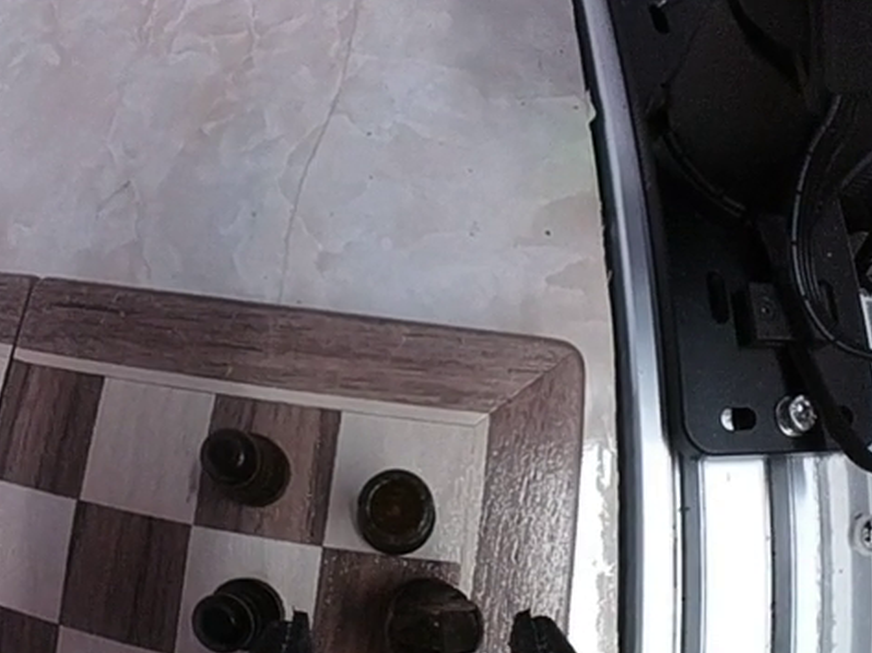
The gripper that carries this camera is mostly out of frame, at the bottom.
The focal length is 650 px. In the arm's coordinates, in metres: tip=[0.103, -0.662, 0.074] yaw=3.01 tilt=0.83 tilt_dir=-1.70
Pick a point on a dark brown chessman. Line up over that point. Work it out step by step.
Dark brown chessman: at (246, 465)
Going straight down, the gripper lands at: (410, 618)
Offset right in the picture ≈ -0.029 m
Offset up in the picture ≈ 0.031 m
Picture right, in the arm's axes = (cos(yaw), sin(yaw)) = (cos(3.01), sin(3.01)) = (-0.991, 0.131)
Picture up, in the arm's axes = (-sin(yaw), cos(yaw)) = (-0.131, -0.991)
Move = offset right × picture right + offset up × picture up = -0.029 × (-0.991, 0.131) + 0.031 × (-0.131, -0.991) = (0.025, -0.035) m
New position = tip + move = (0.103, -0.662) + (0.025, -0.035) = (0.128, -0.697) m
Distance to move = √(0.025² + (-0.035)²) = 0.043 m
Lined up already (within 0.02 m)? 0.043 ≥ 0.02, so no
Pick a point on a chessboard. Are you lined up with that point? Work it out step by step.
Chessboard: at (21, 530)
Going straight down, the gripper lands at: (410, 618)
Offset right in the picture ≈ -0.093 m
Offset up in the picture ≈ 0.017 m
Picture right, in the arm's axes = (cos(yaw), sin(yaw)) = (cos(3.01), sin(3.01)) = (-0.991, 0.131)
Picture up, in the arm's axes = (-sin(yaw), cos(yaw)) = (-0.131, -0.991)
Move = offset right × picture right + offset up × picture up = -0.093 × (-0.991, 0.131) + 0.017 × (-0.131, -0.991) = (0.090, -0.029) m
New position = tip + move = (0.103, -0.662) + (0.090, -0.029) = (0.193, -0.691) m
Distance to move = √(0.090² + (-0.029)²) = 0.095 m
Lined up (within 0.02 m)? 0.095 ≥ 0.02, so no
